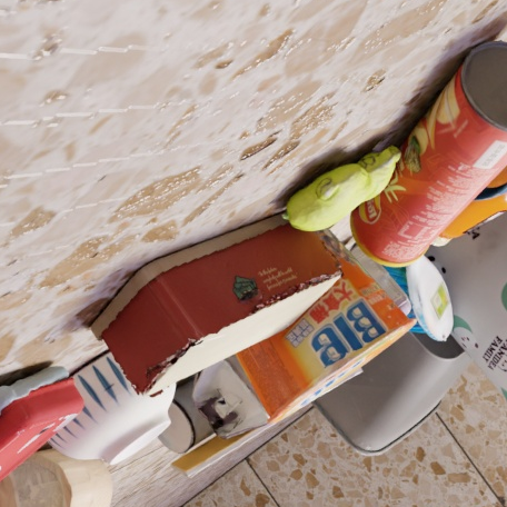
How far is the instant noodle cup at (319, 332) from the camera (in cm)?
84.9
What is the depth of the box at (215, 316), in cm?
70.0
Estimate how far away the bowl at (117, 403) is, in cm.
80.4
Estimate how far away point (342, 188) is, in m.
0.697
